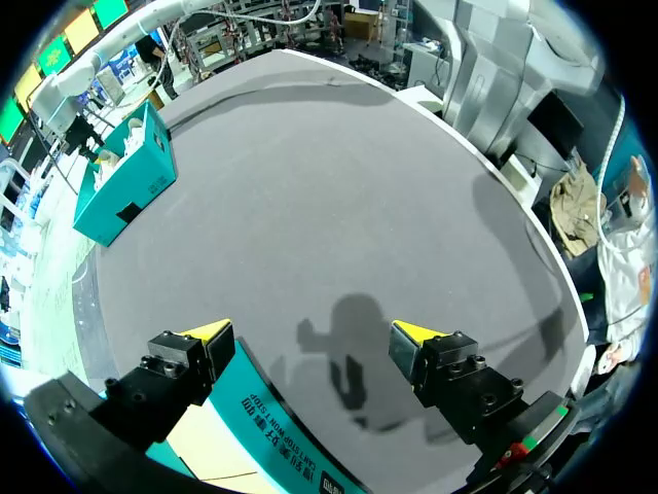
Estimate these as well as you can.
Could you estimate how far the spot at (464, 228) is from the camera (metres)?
0.329 m
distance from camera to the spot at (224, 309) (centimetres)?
31.0 cm
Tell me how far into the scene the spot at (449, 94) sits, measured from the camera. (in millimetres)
581 mm
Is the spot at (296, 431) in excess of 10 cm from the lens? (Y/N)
Y
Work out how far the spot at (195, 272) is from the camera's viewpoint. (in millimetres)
336 mm
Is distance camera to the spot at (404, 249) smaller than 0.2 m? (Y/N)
N
